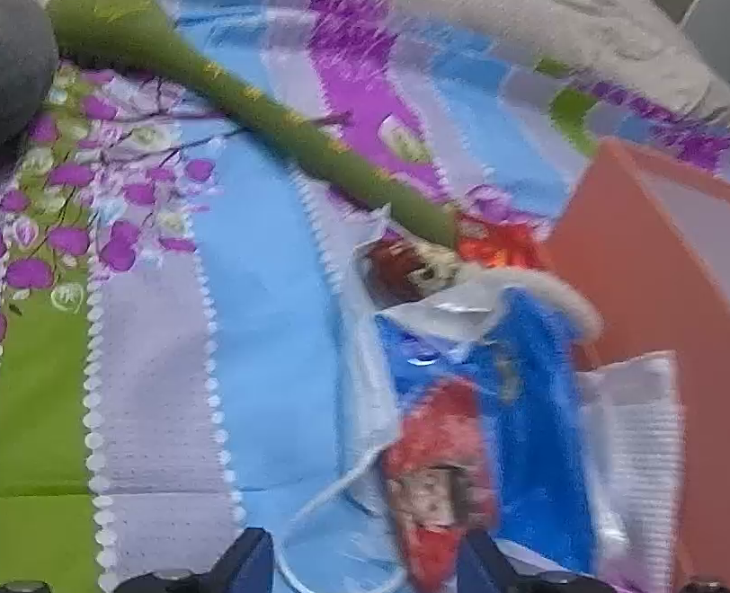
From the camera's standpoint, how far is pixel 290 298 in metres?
0.349

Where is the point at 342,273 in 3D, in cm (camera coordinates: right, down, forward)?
(-1.2, -1.3, 37.8)

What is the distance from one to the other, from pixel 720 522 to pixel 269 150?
0.357 metres

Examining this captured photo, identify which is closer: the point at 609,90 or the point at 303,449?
the point at 303,449

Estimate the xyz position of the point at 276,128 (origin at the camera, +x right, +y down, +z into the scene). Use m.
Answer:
(-0.059, -0.115, 0.445)

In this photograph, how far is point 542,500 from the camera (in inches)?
9.99

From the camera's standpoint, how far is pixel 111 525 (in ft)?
0.759

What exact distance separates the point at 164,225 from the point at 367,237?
12.1 cm

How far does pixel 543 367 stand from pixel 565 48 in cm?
55.5

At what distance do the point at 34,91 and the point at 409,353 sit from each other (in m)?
0.263

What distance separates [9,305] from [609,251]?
0.313 metres

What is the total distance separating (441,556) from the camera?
0.252m

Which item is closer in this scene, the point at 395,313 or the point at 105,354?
the point at 105,354

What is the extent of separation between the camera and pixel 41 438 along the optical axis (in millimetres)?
248

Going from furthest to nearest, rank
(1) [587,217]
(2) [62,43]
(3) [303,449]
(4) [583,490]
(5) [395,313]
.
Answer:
(2) [62,43] > (1) [587,217] > (5) [395,313] > (3) [303,449] > (4) [583,490]

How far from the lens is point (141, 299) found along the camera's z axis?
12.42 inches

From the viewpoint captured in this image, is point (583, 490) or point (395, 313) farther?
point (395, 313)

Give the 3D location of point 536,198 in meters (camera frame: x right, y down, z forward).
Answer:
(0.136, -0.081, 0.525)

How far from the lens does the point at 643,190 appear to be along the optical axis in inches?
13.19

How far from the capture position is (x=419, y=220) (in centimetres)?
41.9

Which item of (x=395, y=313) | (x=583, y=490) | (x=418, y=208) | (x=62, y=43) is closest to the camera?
(x=583, y=490)

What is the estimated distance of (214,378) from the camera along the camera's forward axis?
29.6cm
